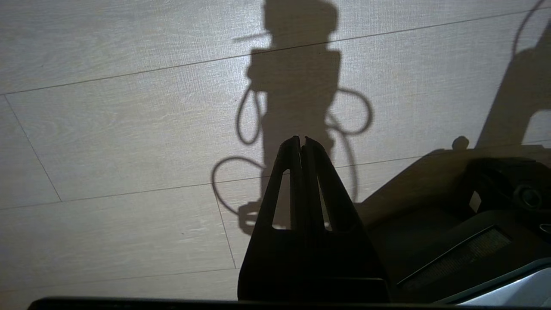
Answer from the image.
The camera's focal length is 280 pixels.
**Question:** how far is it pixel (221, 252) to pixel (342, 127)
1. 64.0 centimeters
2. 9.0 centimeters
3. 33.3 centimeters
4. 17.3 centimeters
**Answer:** 3.

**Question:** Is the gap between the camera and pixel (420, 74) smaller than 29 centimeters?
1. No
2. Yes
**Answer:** 1.

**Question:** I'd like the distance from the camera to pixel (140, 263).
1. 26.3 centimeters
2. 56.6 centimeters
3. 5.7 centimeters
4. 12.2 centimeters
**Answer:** 2.

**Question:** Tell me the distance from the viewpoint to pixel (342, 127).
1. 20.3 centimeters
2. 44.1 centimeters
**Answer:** 2.

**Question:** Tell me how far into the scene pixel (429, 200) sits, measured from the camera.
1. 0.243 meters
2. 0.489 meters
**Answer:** 2.

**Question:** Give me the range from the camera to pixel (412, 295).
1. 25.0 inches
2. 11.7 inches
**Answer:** 2.

